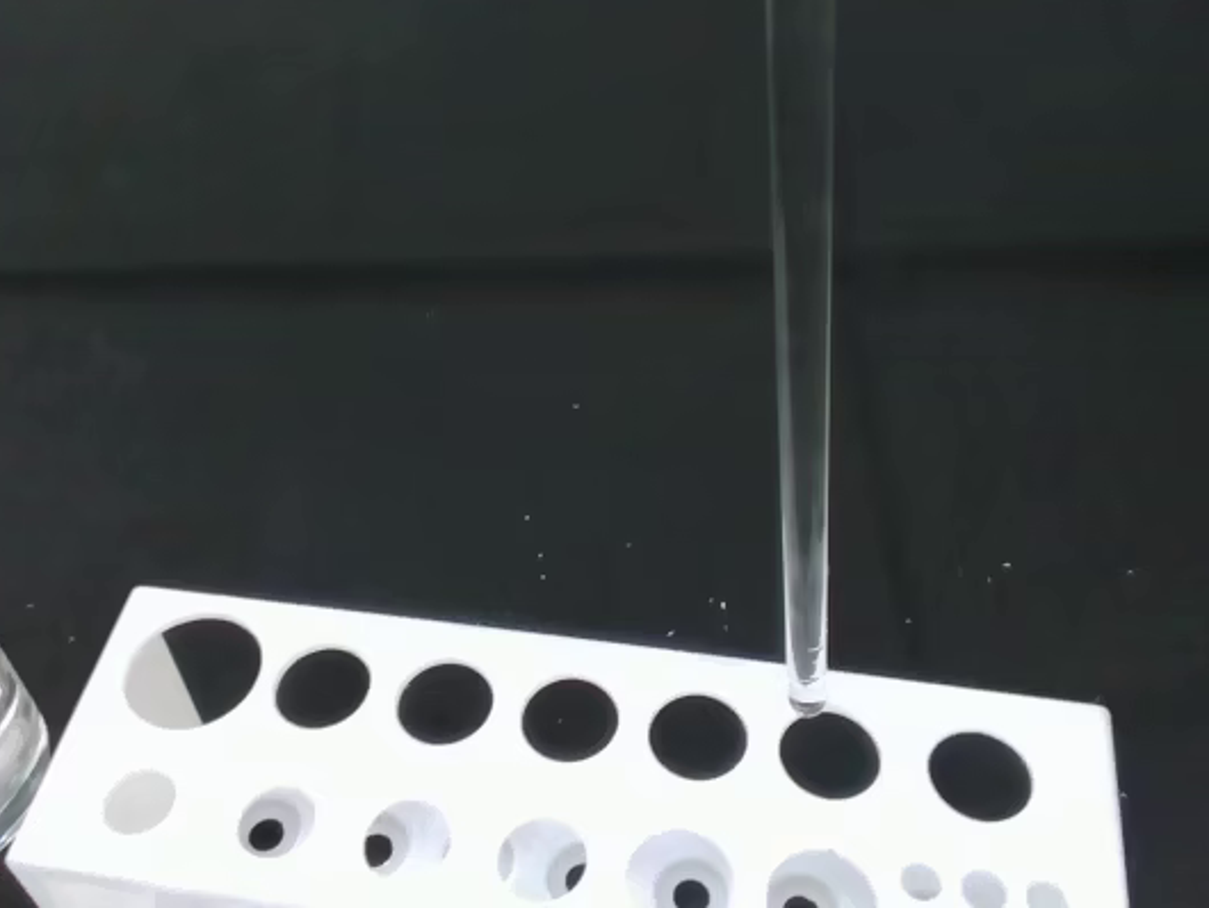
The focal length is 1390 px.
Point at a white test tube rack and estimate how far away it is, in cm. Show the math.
Location: (546, 749)
Endpoints: (60, 748), (1112, 748)
Apparent size = 1112 − 60 = 1052 px
Physical size ≈ 22.9 cm
Distance = focal length × physical size ÷ apparent size = 1390 × 22.9 ÷ 1052 = 30.3 cm
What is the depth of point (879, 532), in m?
0.459
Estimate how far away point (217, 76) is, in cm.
64.7
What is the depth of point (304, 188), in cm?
59.0
